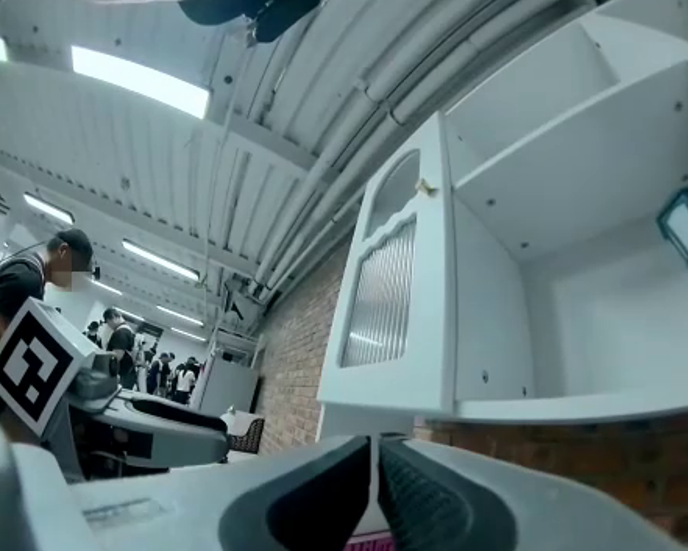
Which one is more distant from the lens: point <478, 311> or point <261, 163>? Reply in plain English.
Between point <478, 311> and point <261, 163>, the one lying at greater depth is point <261, 163>.
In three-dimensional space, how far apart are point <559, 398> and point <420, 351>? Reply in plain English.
The vector from point <559, 398> to point <420, 351> has a length of 0.14 metres.
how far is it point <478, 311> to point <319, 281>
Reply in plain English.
The actual distance between point <478, 311> and point <319, 281> is close to 1.72 metres.
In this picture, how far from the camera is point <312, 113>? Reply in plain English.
Point <312, 113> sits 1.50 metres from the camera.
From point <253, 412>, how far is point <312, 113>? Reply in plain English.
The real-world distance between point <253, 412> and point <312, 113> is approximately 2.71 metres.
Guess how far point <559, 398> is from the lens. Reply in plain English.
From the lens, point <559, 398> is about 0.11 metres away.
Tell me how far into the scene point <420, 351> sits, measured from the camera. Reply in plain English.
Point <420, 351> sits 0.23 metres from the camera.
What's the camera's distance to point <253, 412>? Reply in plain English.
Point <253, 412> is at a depth of 2.18 metres.
